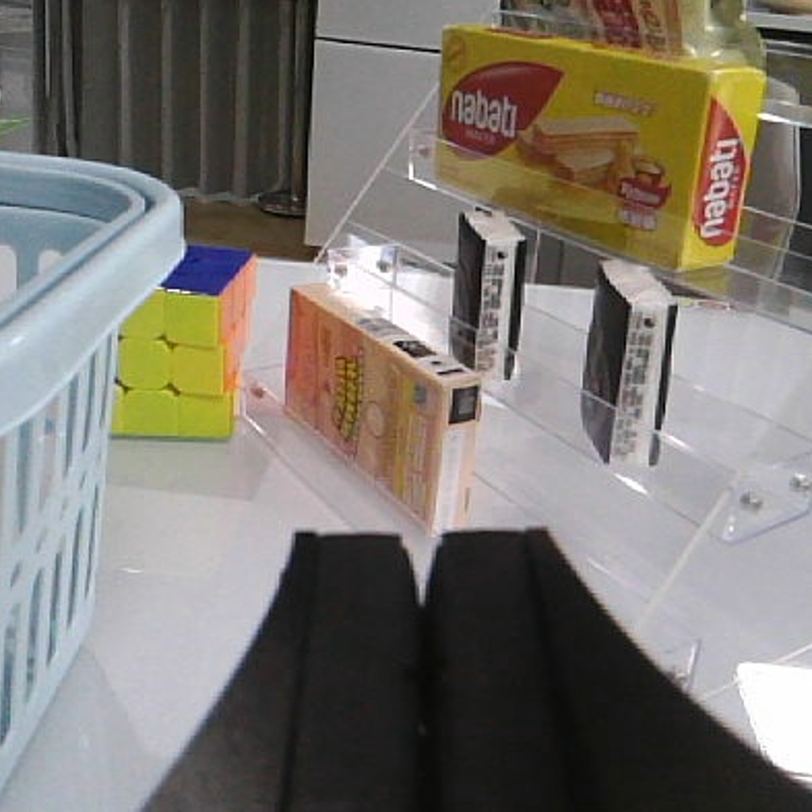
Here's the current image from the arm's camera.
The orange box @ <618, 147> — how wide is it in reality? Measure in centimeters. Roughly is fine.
That'd be about 9 centimeters.
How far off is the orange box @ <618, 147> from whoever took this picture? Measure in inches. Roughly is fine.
About 19 inches.
